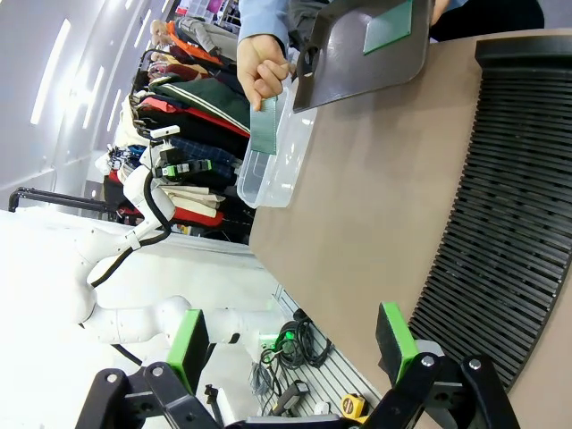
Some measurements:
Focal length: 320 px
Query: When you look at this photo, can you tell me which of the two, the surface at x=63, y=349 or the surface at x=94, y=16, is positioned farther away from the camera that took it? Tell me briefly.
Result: The surface at x=94, y=16 is further away.
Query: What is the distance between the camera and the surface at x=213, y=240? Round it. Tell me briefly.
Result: 2.4 meters from the camera.
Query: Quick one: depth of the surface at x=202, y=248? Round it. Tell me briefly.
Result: Around 2.2 meters.
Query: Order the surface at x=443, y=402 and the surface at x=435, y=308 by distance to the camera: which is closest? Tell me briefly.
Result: It's the surface at x=443, y=402.
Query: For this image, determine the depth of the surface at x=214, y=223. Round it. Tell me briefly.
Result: About 2.2 meters.
